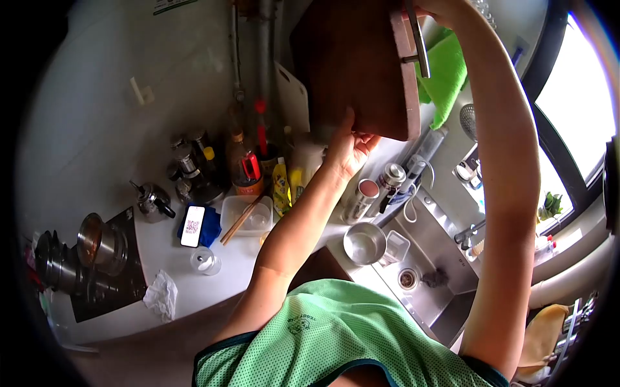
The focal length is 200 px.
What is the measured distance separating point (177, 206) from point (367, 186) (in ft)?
2.266

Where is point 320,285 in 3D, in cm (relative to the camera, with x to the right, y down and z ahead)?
(0.8, 24.9, 45.2)

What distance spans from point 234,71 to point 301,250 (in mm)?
609

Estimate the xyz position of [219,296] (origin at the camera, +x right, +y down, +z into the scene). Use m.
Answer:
(-0.302, 0.345, 0.494)

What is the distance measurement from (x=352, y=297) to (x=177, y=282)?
22.02 inches

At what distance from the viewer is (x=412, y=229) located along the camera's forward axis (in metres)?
0.941

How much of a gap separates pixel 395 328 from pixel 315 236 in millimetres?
198

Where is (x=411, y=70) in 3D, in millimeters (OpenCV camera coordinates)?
(114, -139, 191)

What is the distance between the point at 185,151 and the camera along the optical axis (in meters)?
0.561

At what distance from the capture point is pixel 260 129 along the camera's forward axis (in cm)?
58.1

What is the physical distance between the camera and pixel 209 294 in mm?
487

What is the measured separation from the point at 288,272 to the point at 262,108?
1.514 feet

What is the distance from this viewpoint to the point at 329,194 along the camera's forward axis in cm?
31.2

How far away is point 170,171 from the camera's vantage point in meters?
0.547

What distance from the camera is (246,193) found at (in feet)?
2.032

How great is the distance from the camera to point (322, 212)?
12.31 inches

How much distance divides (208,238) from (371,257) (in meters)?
0.550

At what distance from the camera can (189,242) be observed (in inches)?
21.22
